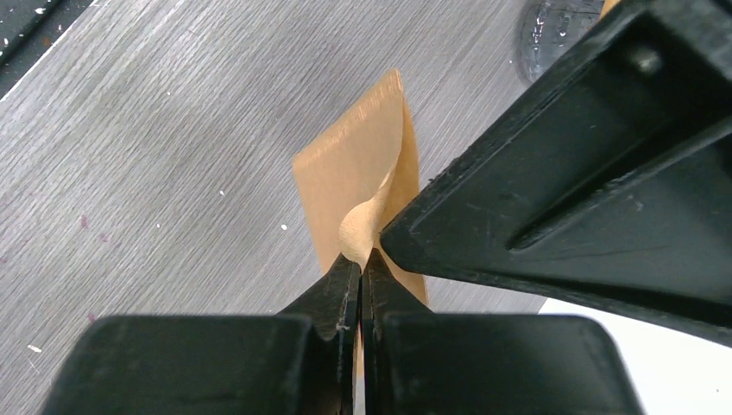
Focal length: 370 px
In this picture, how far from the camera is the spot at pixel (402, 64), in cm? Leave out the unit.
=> 34
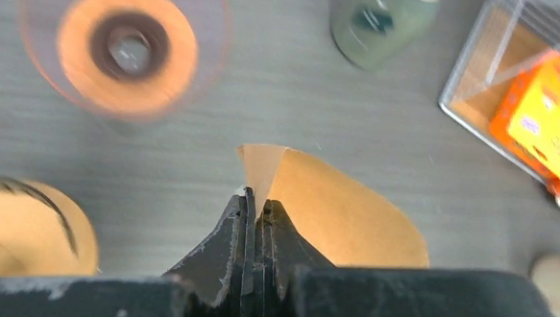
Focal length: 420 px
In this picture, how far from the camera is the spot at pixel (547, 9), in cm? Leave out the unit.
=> 65
